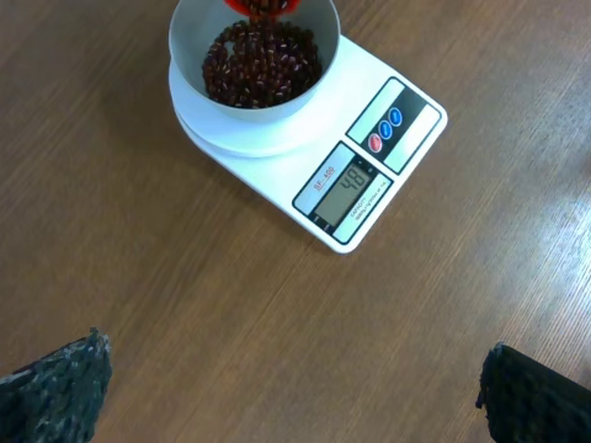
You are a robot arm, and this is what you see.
Depth of point (559,222) from the viewer? Measure in m. Answer in a sentence.
Point (559,222) has a depth from the camera of 0.329 m.

Please estimate how far point (398,319) lies from point (569,235). Measure in m. Tell me briefly.
Straight-line distance, point (398,319) to point (569,235): 0.161 m.

Measure point (257,43) to point (559,222), straight line. Measure in m. Answer in a sentence.
Going straight from point (257,43) to point (559,222) covers 0.290 m.

Tell me the distance from the camera to point (398,319). Measure in m. Answer in a sentence.
The distance between the camera and point (398,319) comes out to 0.319 m.

Estimate the distance between the camera and point (331,350). Measure in m. Answer in a sentence.
The distance between the camera and point (331,350) comes out to 0.316 m.

